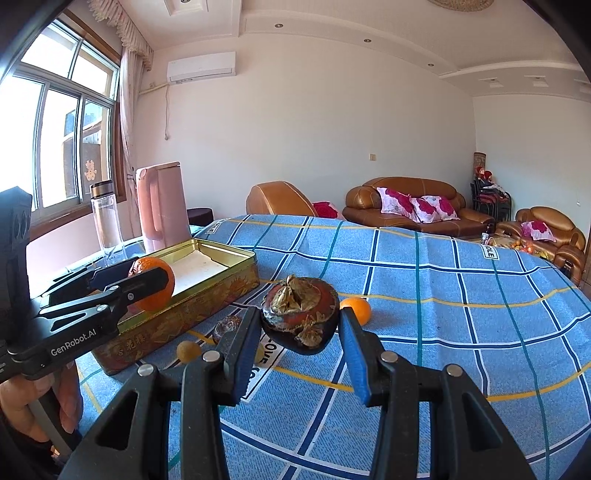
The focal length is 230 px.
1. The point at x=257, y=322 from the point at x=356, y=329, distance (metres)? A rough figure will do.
Just about 0.05 meters.
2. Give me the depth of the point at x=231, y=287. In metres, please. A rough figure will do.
Close to 0.31 meters.
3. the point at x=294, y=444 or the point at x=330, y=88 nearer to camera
Pretty sure it's the point at x=294, y=444.
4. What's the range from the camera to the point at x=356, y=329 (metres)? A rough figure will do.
0.09 meters.
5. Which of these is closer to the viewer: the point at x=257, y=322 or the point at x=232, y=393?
The closer one is the point at x=232, y=393.
